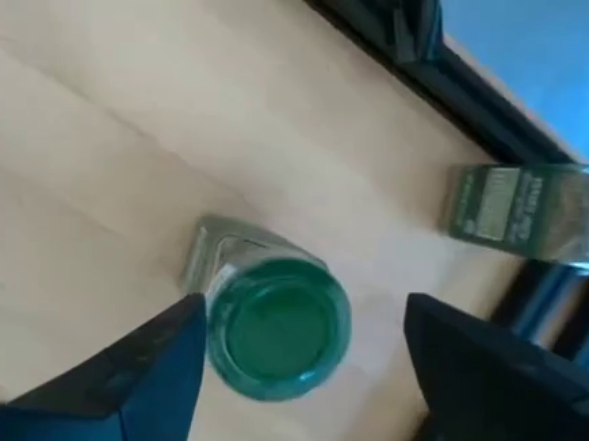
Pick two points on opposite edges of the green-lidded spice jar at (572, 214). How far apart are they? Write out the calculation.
Real size ≈ 4.2 cm
Edge pixels: (571, 265), (574, 166)
Size in the image = √((574 - 571)² + (265 - 166)²) = 99 px
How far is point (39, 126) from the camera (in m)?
0.199
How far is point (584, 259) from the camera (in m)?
0.174
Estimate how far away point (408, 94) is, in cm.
23.6
